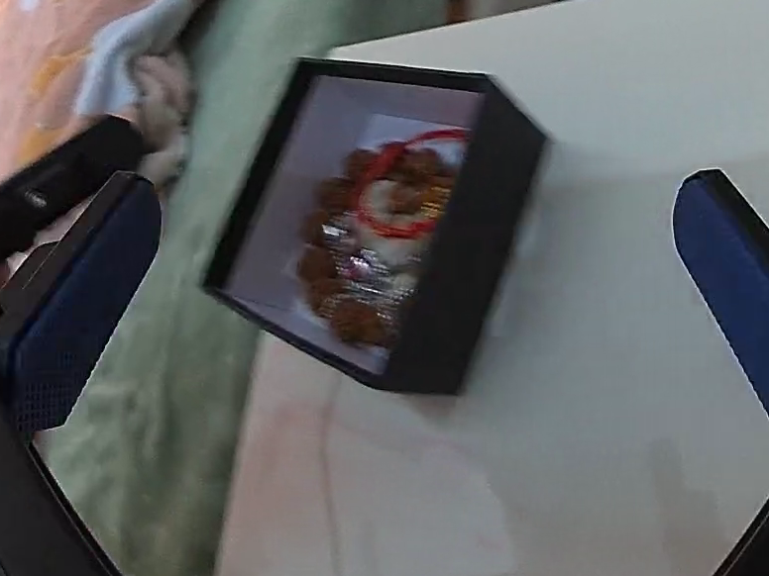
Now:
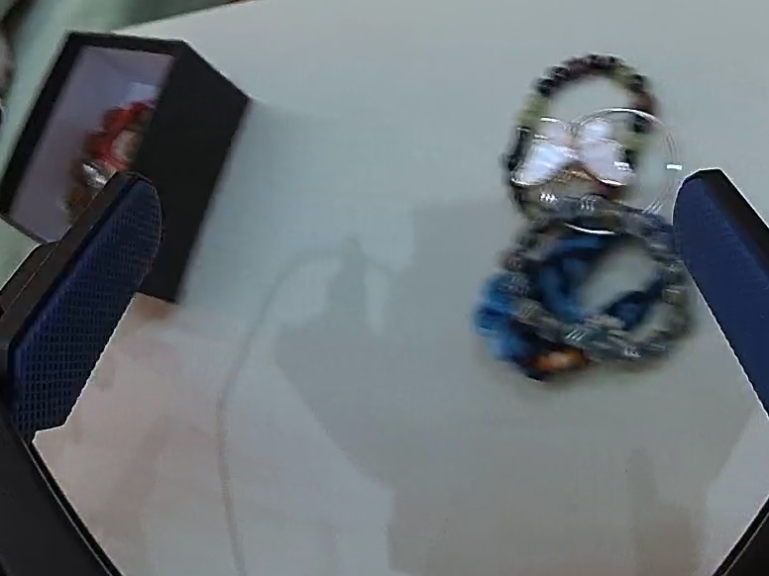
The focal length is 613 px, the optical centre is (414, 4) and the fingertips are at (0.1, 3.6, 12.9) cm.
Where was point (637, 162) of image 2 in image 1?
out of view
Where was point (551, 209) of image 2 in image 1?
out of view
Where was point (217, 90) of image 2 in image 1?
[518, 130]
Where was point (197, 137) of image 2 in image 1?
[502, 189]
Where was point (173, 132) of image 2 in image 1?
[483, 185]
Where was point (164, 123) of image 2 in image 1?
[474, 175]
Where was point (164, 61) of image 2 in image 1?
[468, 100]
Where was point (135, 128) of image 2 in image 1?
[396, 176]
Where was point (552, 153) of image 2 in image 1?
out of view
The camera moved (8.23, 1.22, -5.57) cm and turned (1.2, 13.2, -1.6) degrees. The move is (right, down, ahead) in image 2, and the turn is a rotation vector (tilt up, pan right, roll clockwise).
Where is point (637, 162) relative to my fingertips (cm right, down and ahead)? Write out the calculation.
In image 1: out of view, so can't triangulate
Estimated depth ≈ 21.3 cm
Right of the camera ≈ 8.3 cm
Down from the camera ≈ 5.9 cm
Offset = (right, down, depth) - fingertips = (8.3, 5.9, 21.3) - (0.1, 3.6, 12.9) = (8.2, 2.3, 8.4) cm
Would closing now pinch that exact spot? no
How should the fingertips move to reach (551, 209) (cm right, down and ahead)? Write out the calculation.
In image 1: out of view, so can't triangulate
Estimated depth ≈ 20.7 cm
Right of the camera ≈ 4.9 cm
Down from the camera ≈ 7.4 cm
Offset = (right, down, depth) - fingertips = (4.9, 7.4, 20.7) - (0.1, 3.6, 12.9) = (4.8, 3.8, 7.8) cm
Would closing now pinch that exact spot? no
